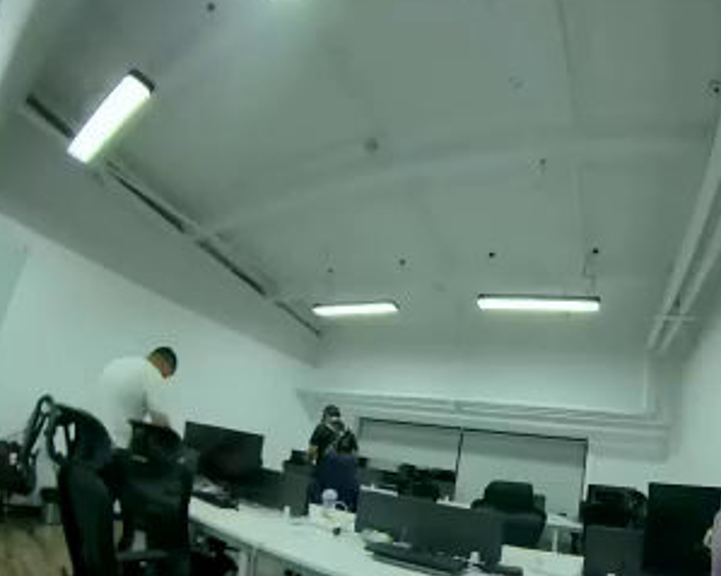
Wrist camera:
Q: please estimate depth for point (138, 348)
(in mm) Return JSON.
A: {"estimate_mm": 3925}
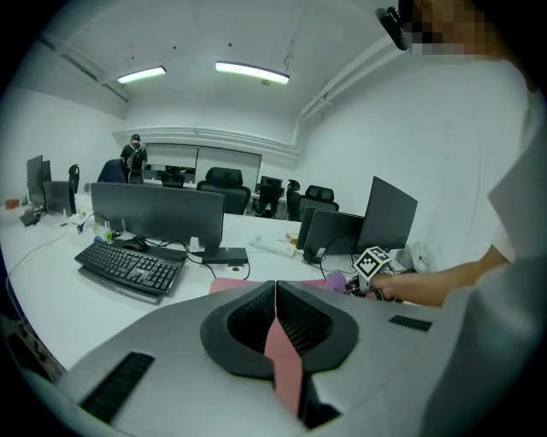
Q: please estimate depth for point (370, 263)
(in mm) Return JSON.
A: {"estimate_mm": 289}
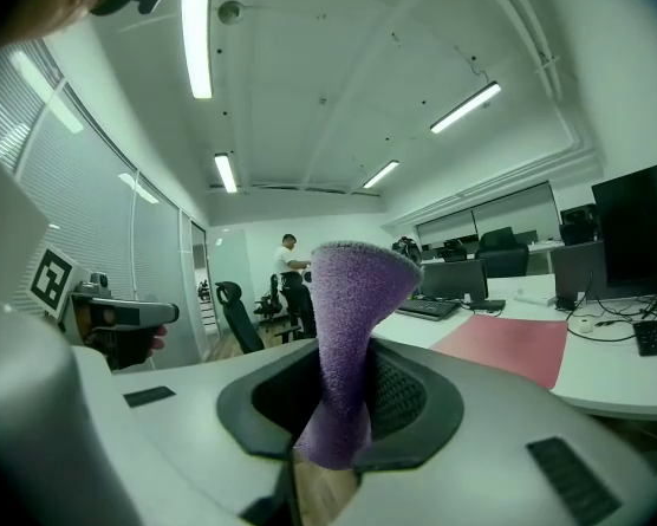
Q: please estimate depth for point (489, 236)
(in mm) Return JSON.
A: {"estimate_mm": 1226}
